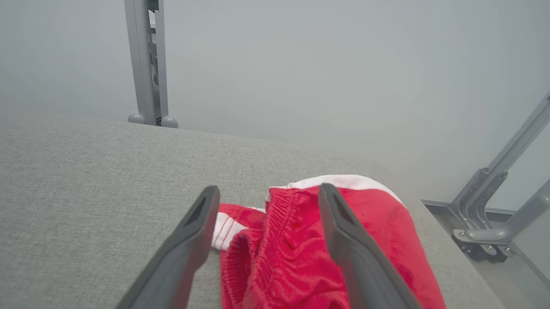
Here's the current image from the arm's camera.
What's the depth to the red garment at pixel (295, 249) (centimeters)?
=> 13.9
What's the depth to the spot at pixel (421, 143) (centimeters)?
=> 68.4
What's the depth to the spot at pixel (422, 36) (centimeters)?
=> 53.7
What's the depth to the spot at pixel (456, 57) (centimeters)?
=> 56.0
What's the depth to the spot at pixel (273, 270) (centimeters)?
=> 12.4
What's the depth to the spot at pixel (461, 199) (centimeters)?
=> 78.9
